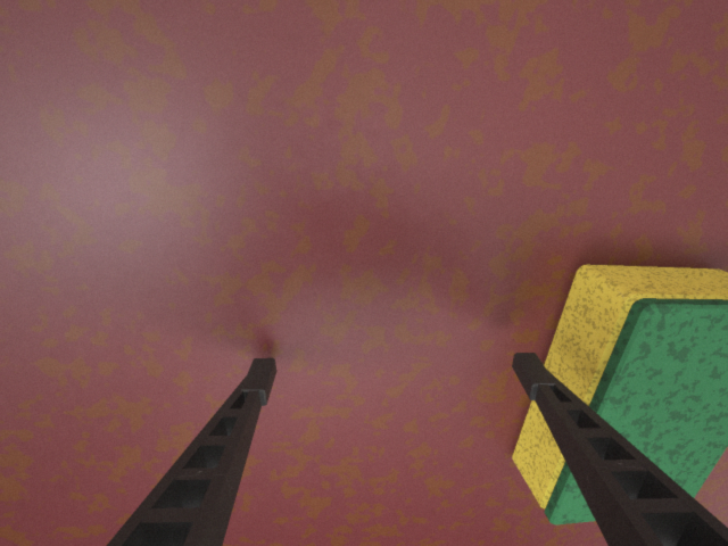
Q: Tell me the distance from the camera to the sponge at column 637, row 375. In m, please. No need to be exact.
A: 0.13 meters.
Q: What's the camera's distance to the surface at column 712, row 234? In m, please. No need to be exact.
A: 0.16 meters.
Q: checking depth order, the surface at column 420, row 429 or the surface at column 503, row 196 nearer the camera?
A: The surface at column 503, row 196.
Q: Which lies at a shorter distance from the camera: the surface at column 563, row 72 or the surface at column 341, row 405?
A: The surface at column 563, row 72.
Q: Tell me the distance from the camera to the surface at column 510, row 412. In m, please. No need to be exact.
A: 0.18 meters.
